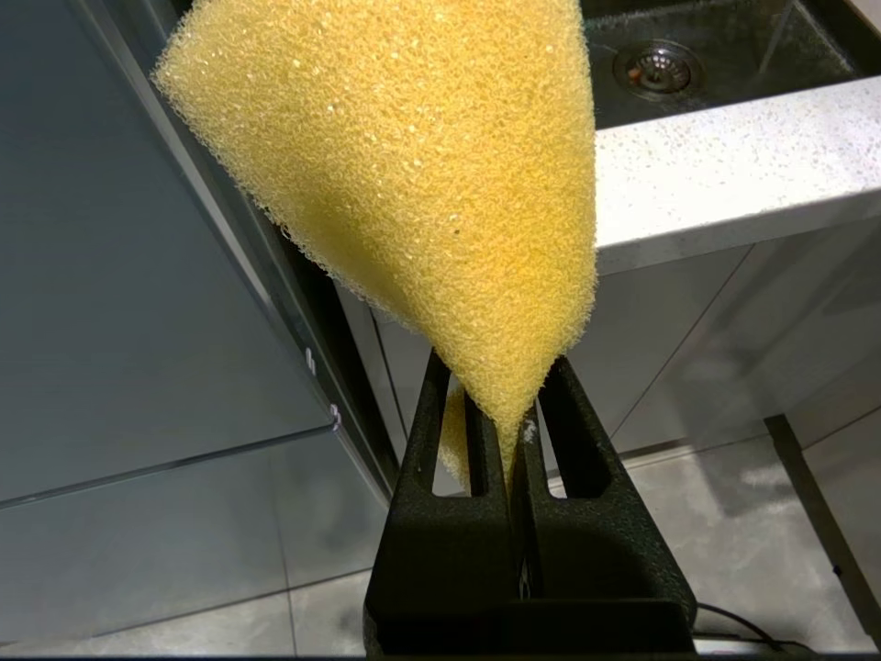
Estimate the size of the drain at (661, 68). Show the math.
Actual span: about 11.2 cm
Edge pixels: (616, 80), (697, 60)
Span in pixels = sqrt((697 - 616)^2 + (80 - 60)^2) = 83 px
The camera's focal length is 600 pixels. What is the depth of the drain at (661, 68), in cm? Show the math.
Depth = focal length * actual span / span in pixels = 600 * 11.2 / 83 = 81.0 cm
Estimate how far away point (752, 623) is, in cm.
103.3
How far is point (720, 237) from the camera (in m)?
0.418
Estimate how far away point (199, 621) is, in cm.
106.6
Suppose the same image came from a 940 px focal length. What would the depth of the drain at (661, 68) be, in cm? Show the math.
Depth = focal length * actual span / span in pixels = 940 * 11.2 / 83 = 126.8 cm
